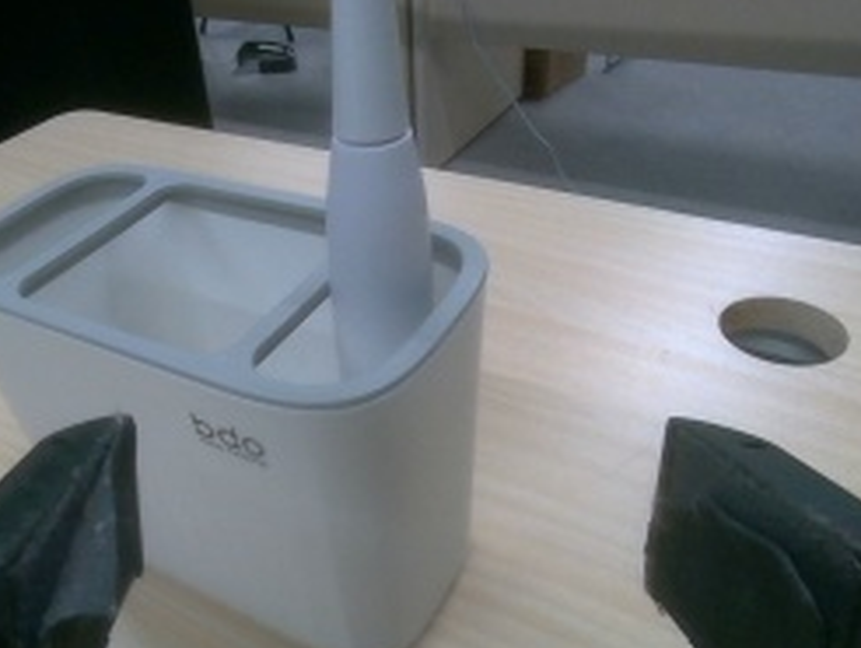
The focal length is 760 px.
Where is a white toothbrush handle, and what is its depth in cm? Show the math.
Position in the image: (379, 183)
Endpoints: (331, 186), (422, 180)
Size in pixels = √((422 - 331)² + (186 - 180)²) = 91 px
Physical size ≈ 1.9 cm
Depth = focal length × physical size / size in pixels = 760 × 1.9 / 91 = 15.9 cm
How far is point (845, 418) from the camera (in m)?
0.29
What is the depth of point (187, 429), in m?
0.18
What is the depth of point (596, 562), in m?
0.25
